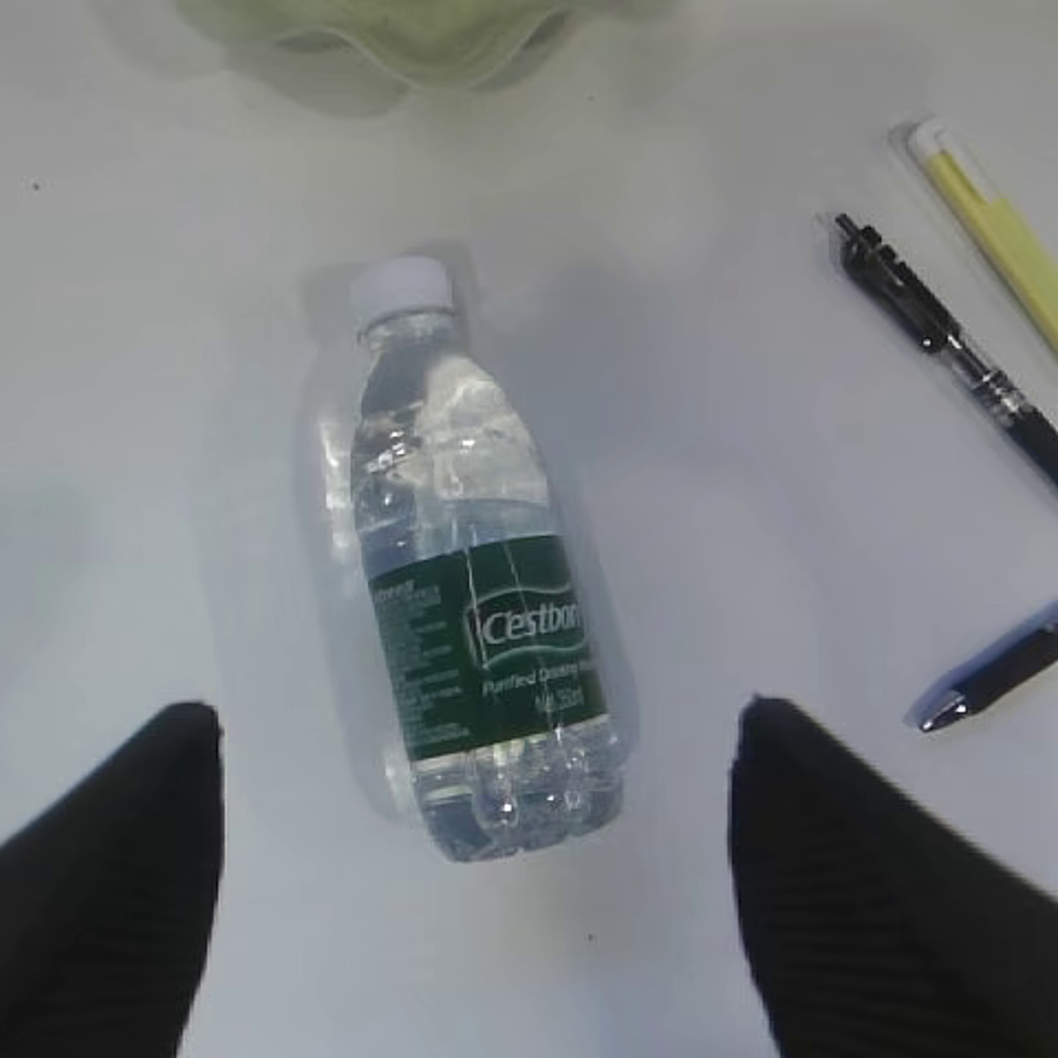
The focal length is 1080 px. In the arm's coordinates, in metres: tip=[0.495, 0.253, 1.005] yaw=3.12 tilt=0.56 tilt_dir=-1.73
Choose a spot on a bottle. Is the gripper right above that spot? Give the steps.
Bottle: at (510, 737)
Where the gripper would land: (414, 728)
Offset right in the image: about 0.026 m
Offset up in the image: about -0.001 m
Image right, in the arm's axes = (cos(yaw), sin(yaw)) = (cos(3.12), sin(3.12)) = (-1.000, 0.022)
Image up, in the arm's axes = (-sin(yaw), cos(yaw)) = (-0.022, -1.000)
Move = offset right * image right + offset up * image up = 0.026 * (-1.000, 0.022) + (-0.001) * (-0.022, -1.000) = (-0.026, 0.002) m
New position = tip + move = (0.495, 0.253) + (-0.026, 0.002) = (0.469, 0.255) m
Distance to move = sqrt((-0.026)^2 + 0.002^2) = 0.026 m
Lined up (within 0.02 m)? 0.026 >= 0.02, so no
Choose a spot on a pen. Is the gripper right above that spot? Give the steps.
Pen: at (871, 263)
Where the gripper would land: (414, 728)
Offset right in the image: about 0.158 m
Offset up in the image: about 0.156 m
Image right, in the arm's axes = (cos(yaw), sin(yaw)) = (cos(3.12), sin(3.12)) = (-1.000, 0.022)
Image up, in the arm's axes = (-sin(yaw), cos(yaw)) = (-0.022, -1.000)
Move = offset right * image right + offset up * image up = 0.158 * (-1.000, 0.022) + 0.156 * (-0.022, -1.000) = (-0.161, -0.153) m
New position = tip + move = (0.495, 0.253) + (-0.161, -0.153) = (0.334, 0.100) m
Distance to move = sqrt((-0.161)^2 + (-0.153)^2) = 0.222 m
Lined up (within 0.02 m)? 0.222 >= 0.02, so no
